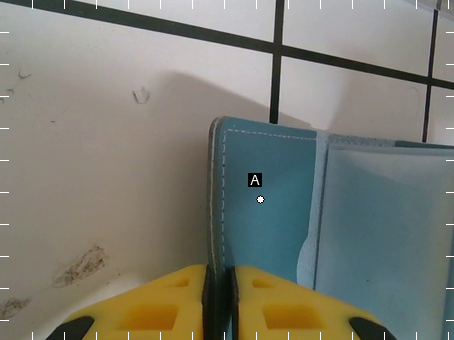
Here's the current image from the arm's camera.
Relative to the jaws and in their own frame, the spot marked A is 1.2 centimetres right, 1.7 centimetres up and 1.6 centimetres forward.
